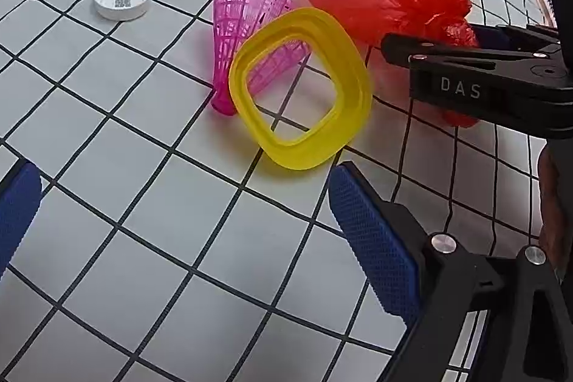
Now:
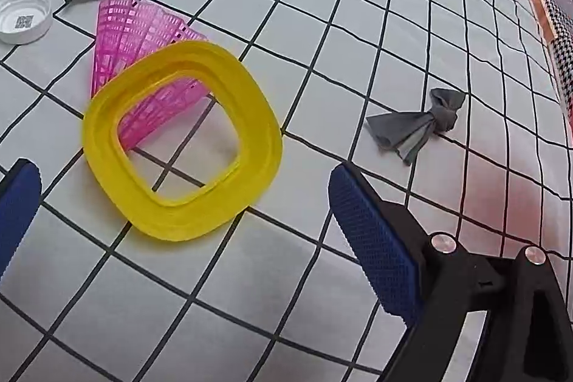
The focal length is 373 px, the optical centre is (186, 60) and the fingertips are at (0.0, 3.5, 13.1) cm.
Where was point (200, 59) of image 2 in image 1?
[306, 25]
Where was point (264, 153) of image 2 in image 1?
[356, 103]
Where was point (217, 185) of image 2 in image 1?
[319, 129]
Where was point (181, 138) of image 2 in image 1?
[285, 93]
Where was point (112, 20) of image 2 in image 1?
out of view
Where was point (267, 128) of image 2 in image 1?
[359, 82]
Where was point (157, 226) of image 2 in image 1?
[285, 157]
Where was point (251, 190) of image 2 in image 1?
[347, 131]
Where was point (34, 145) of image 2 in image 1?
[156, 104]
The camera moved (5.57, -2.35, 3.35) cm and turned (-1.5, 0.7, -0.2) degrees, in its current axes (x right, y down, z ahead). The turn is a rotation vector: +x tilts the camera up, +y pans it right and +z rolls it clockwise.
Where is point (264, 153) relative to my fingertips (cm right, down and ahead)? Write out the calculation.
Same point in image 1: (356, 103)
Lens distortion: too large to triangulate
Depth by eye ≈ 15.1 cm
Right of the camera ≈ 3.3 cm
Down from the camera ≈ 3.9 cm
From the fingertips = (right, down, depth) − fingertips = (3.3, 3.9, 15.1) − (0.0, 3.5, 13.1) = (3.3, 0.4, 2.0) cm
Between the fingers? no
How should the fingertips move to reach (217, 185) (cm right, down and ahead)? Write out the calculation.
Same point in image 1: (319, 129)
Lens distortion: too large to triangulate
Depth by eye ≈ 15.4 cm
Right of the camera ≈ 1.3 cm
Down from the camera ≈ 5.4 cm
From the fingertips = (right, down, depth) − fingertips = (1.3, 5.4, 15.4) − (0.0, 3.5, 13.1) = (1.3, 1.9, 2.3) cm
Between the fingers? no
